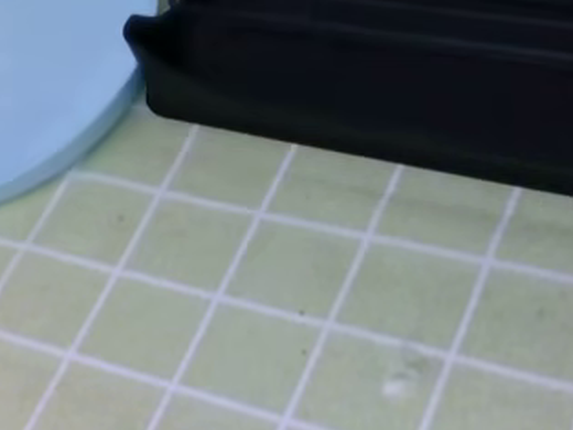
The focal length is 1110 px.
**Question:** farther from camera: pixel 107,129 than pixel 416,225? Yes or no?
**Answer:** Yes.

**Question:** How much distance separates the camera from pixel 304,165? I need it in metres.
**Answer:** 0.510 m.

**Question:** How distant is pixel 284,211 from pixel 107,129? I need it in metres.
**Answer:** 0.110 m.

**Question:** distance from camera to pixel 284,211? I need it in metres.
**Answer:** 0.500 m.

